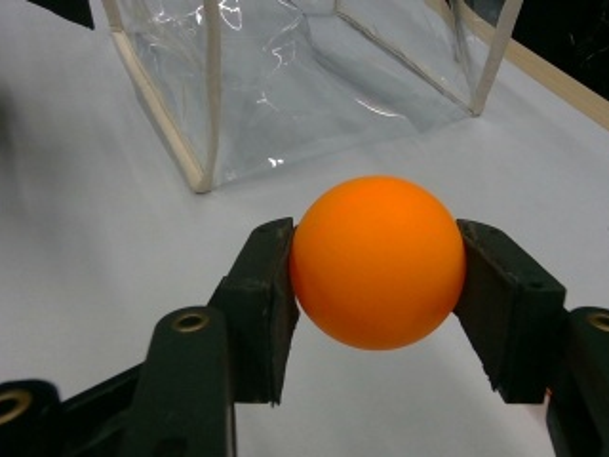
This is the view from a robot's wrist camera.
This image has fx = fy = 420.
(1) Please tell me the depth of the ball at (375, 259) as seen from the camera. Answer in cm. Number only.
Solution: 7.7
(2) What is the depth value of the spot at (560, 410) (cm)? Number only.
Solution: 6.4
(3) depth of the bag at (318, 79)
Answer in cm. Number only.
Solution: 34.5
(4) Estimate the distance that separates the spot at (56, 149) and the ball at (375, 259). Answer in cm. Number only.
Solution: 25.6
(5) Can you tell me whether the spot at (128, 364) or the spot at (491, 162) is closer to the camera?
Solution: spot at (128, 364)
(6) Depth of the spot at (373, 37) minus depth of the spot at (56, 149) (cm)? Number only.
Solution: 13.8
